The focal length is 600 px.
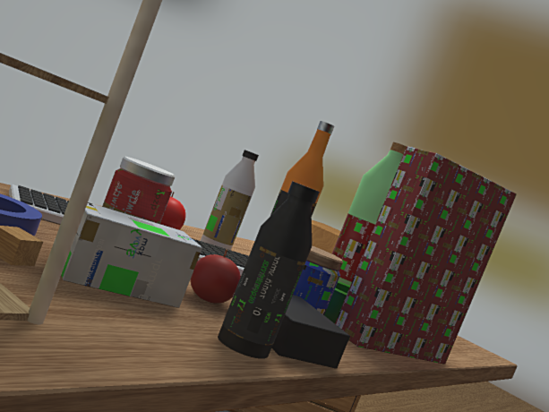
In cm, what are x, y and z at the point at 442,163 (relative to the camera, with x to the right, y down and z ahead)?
(22.4, -5.7, 80.4)

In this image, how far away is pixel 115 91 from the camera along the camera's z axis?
45.7 centimetres

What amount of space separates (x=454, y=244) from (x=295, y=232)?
14.12 inches

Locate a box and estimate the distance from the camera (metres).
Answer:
[424, 258], 0.833 metres

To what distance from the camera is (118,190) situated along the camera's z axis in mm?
704

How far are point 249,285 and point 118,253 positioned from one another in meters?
0.14

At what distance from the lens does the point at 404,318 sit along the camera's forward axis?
84.2 cm

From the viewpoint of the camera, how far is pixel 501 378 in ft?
3.68

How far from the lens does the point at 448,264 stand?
861 millimetres

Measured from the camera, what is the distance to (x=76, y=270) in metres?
0.60

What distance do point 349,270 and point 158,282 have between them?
1.755ft

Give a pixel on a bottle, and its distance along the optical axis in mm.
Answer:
(270,276), 587 mm

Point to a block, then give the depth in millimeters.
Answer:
(15, 245), 586 millimeters

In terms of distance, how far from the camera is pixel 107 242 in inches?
24.05

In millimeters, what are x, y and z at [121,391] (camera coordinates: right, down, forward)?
(-108, 131, 421)

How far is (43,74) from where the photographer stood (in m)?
0.41

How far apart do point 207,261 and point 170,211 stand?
1.095ft
